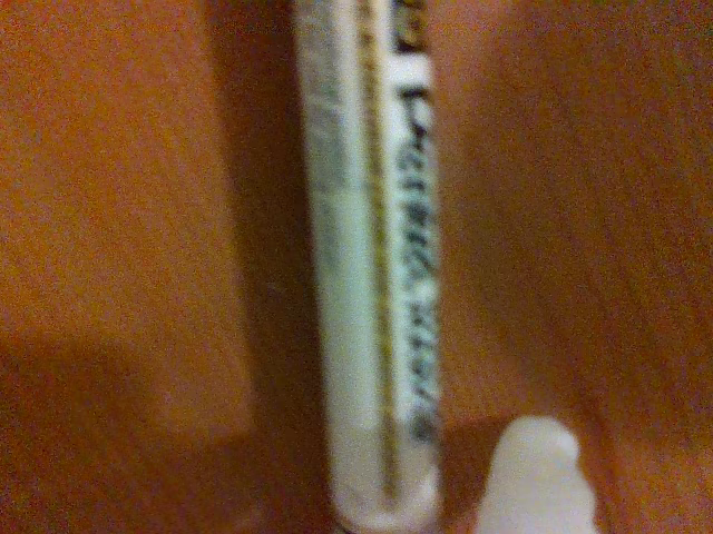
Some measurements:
Q1. So is the spot at pixel (666, 209) further from the camera than 0.06 m, would you say?
A1. yes

